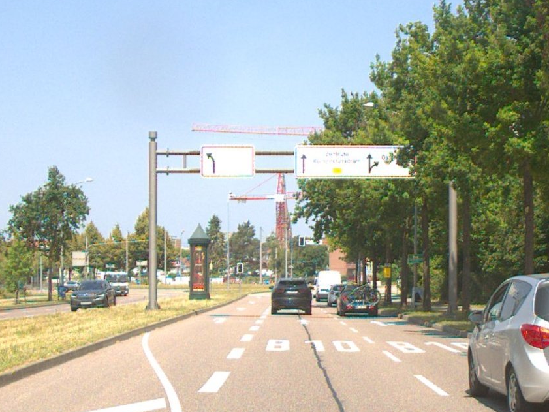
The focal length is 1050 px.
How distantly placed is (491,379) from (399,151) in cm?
2606

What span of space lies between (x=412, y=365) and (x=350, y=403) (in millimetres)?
6135

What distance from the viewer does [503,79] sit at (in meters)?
28.9

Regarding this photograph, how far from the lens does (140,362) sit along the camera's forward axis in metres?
19.2

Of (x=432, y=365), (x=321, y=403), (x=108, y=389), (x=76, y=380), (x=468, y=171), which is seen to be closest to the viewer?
(x=321, y=403)

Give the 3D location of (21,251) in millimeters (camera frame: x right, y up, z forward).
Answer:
(-18536, -3229, 78397)

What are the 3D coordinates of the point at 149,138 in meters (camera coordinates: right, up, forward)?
(-5.07, 2.63, 43.72)

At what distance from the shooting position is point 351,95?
219 ft

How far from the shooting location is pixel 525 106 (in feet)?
87.8

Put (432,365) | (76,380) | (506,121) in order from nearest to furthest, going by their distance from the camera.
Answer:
1. (76,380)
2. (432,365)
3. (506,121)

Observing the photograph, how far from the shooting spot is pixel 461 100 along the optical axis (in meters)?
28.3

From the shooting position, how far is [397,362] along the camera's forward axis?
65.3 feet

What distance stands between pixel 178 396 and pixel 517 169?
1804 centimetres

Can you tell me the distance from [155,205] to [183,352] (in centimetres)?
2211

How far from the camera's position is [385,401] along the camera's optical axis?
13.3 m

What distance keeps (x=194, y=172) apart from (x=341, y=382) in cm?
2851

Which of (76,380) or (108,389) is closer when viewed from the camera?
(108,389)

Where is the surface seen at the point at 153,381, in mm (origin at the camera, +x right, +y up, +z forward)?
(-1808, -2488, 15687)

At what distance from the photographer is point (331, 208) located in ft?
233

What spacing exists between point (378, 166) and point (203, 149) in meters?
7.21

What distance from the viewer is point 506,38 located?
2669 cm

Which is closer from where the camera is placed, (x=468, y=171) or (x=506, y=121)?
(x=506, y=121)

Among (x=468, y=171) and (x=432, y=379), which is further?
(x=468, y=171)
